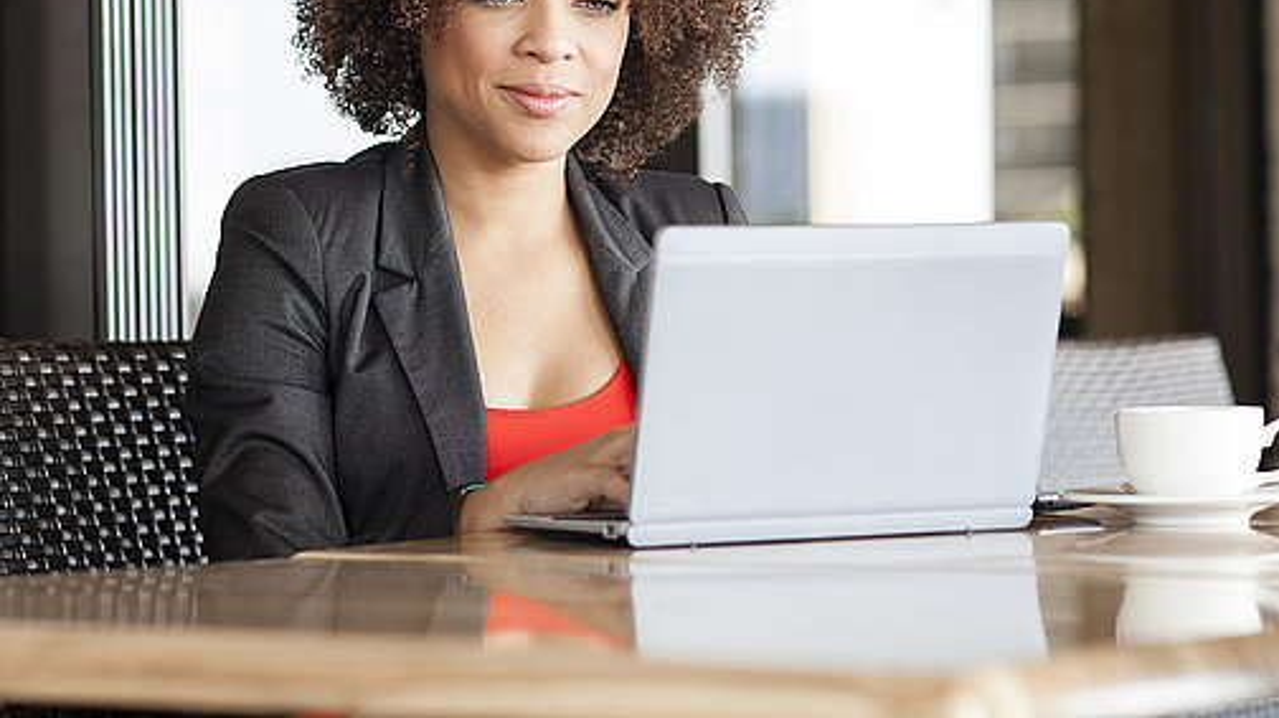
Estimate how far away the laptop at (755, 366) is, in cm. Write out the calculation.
Edges: (511, 521), (1032, 510)
Real size ≈ 32.9 cm
Size in the image = √((1032 - 511)² + (521 - 510)²) = 521 px
Focal length ≈ 4840 px
Distance = focal length · real size / size in the image = 4840 · 32.9 / 521 = 305.6 cm
